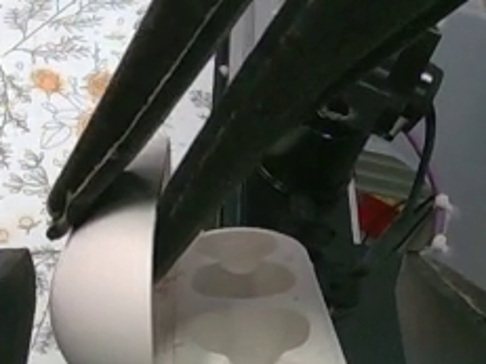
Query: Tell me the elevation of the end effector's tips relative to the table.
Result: 24.6 centimeters
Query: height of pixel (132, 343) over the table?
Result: 28.1 centimeters
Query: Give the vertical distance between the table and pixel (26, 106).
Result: 0.0 centimeters
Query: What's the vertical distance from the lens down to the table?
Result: 36.3 centimeters
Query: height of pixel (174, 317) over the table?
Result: 26.6 centimeters
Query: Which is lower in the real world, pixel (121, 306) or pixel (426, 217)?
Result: Pixel (426, 217)
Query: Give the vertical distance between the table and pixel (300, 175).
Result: 2.3 centimeters
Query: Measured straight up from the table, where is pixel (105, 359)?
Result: 27.7 centimeters
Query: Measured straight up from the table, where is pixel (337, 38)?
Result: 31.4 centimeters
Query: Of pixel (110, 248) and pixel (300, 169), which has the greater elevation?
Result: Pixel (110, 248)
